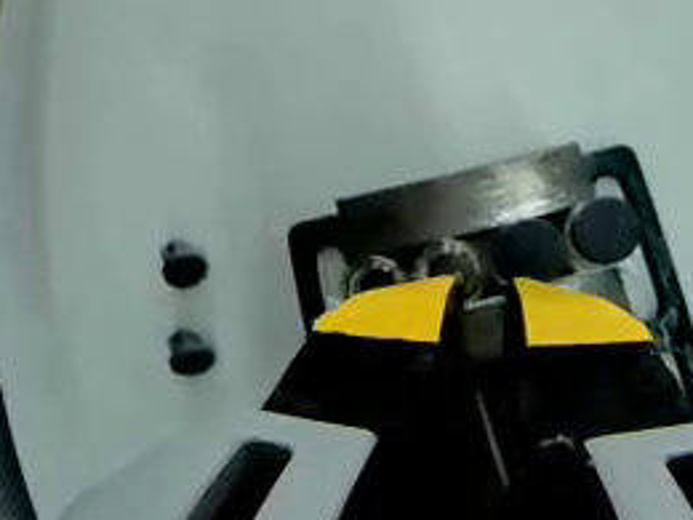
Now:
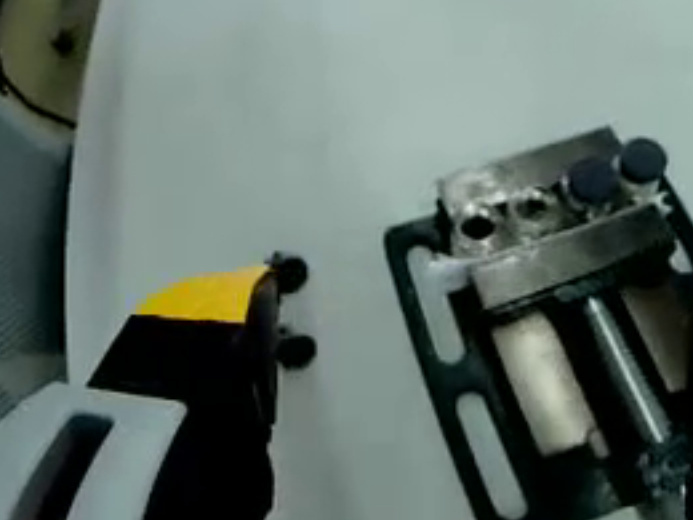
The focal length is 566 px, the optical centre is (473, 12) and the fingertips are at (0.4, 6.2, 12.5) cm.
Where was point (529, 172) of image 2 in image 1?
[457, 209]
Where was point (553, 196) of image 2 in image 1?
[476, 260]
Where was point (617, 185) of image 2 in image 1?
[565, 263]
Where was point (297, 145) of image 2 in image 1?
[229, 113]
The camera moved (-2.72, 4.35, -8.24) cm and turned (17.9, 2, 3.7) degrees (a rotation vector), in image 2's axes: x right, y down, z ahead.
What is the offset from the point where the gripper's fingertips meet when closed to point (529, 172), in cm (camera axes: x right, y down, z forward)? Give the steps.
In image 1: (457, 209)
Lens distortion: small
Without the rotation = (457, 209) rotated by (-17.9, -2, -3.7) degrees = (454, 442)
Shift in y = 442 − 172 = 270 px
Pixels from centre = 442 − 12 = 430 px
Depth = (focal length × move down − pixels from centre × move ahead) ÷ shift = (566 × 4.35 − 430 × (-8.24)) ÷ 270 = (2462.1 − (-3543.2)) ÷ 270 = 6005.3 ÷ 270 = 22.2 cm
Right of the camera ≈ 2.3 cm
Down from the camera ≈ 6.4 cm
From the fingertips = (right, down, depth) − fingertips = (2.3, 6.4, 22.2) − (0.4, 6.2, 12.5) = (1.9, 0.2, 9.7) cm
Would closing now pinch that exact spot? no
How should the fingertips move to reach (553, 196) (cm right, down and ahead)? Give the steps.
In image 1: (476, 260)
Lens distortion: significant, but it mostly cancels in the depth
Without the rotation = (476, 260) rotated by (-17.9, -2, -3.7) degrees = (481, 513)
Shift in y = 513 − 196 = 317 px
Pixels from centre = 513 − 12 = 501 px
Depth = (focal length × move down − pixels from centre × move ahead) ÷ shift = (566 × 4.35 − 501 × (-8.24)) ÷ 317 = (2462.1 − (-4128.24)) ÷ 317 = 6590.34 ÷ 317 = 20.8 cm
Right of the camera ≈ 3.1 cm
Down from the camera ≈ 7.0 cm
From the fingertips = (right, down, depth) − fingertips = (3.1, 7.0, 20.8) − (0.4, 6.2, 12.5) = (2.7, 0.8, 8.3) cm
Would closing now pinch that exact spot? no
